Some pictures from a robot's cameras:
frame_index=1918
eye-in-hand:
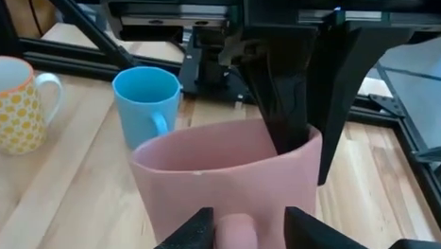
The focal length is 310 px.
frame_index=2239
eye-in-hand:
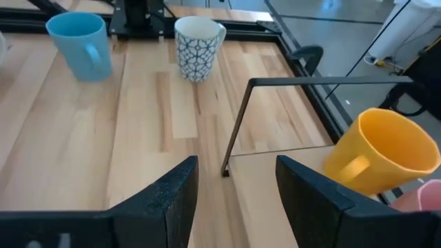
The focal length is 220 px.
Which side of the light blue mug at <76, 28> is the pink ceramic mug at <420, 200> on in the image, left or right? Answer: Right
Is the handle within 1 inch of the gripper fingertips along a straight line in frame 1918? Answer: Yes
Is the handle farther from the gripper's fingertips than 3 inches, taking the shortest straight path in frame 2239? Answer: Yes
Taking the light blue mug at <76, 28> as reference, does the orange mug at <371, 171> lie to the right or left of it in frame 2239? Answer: Right
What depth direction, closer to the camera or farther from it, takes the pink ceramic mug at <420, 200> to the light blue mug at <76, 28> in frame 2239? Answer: Farther
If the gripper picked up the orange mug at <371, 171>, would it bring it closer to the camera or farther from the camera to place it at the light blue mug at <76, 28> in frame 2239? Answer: Farther
